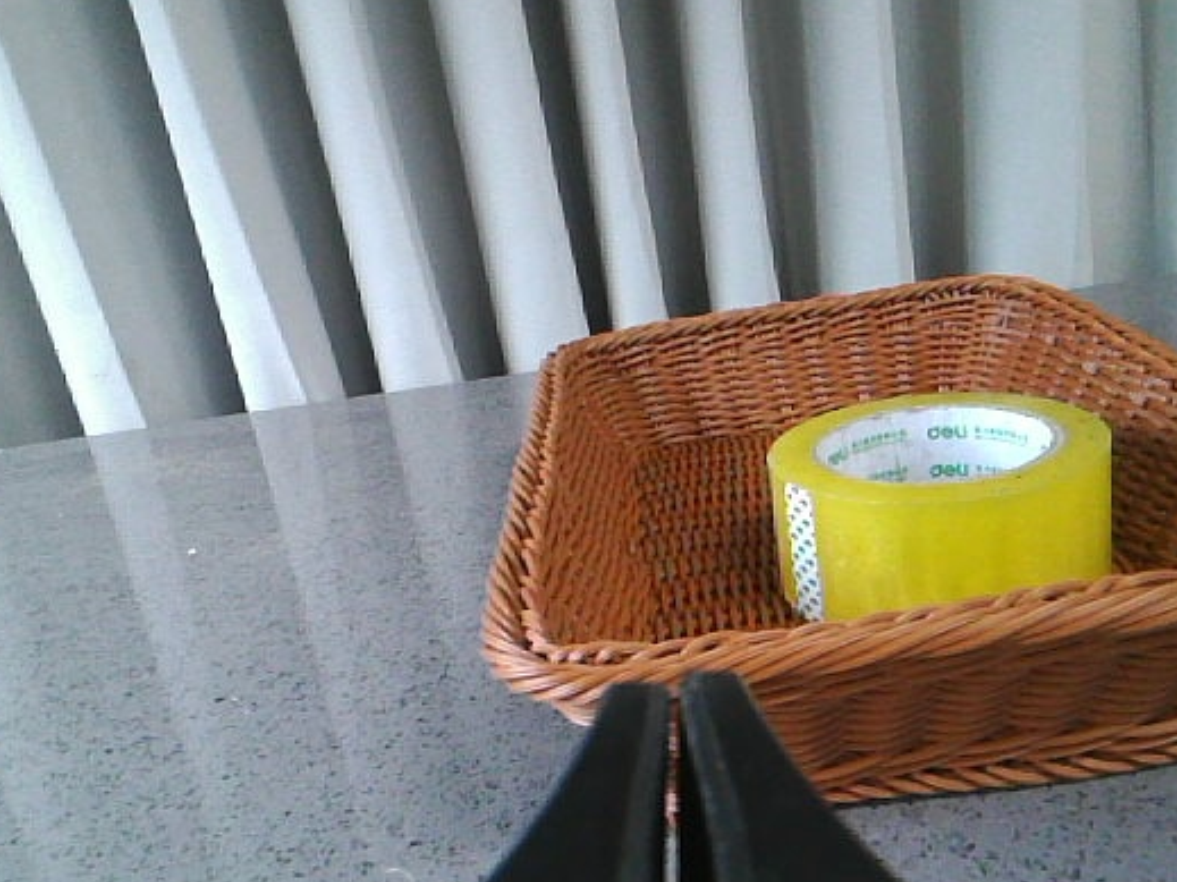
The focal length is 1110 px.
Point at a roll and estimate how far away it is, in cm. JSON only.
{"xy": [912, 497], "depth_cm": 32.4}
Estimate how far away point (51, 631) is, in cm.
47.1
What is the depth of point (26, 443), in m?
0.787
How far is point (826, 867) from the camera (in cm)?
7.6
